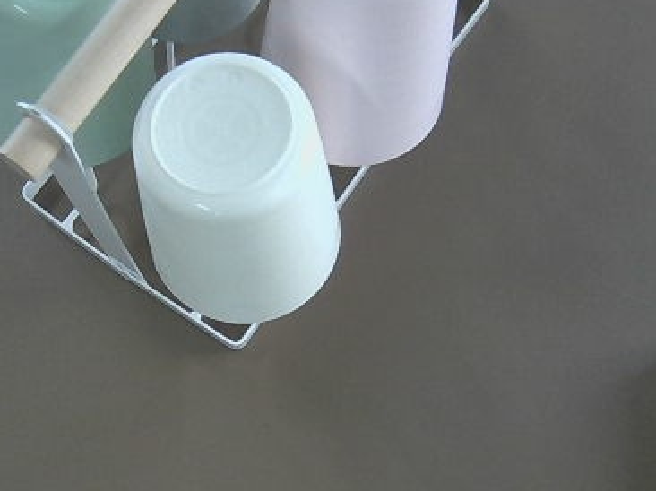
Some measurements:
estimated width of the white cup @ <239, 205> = 2.4 inches.
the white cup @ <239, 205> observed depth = 9.9 inches.
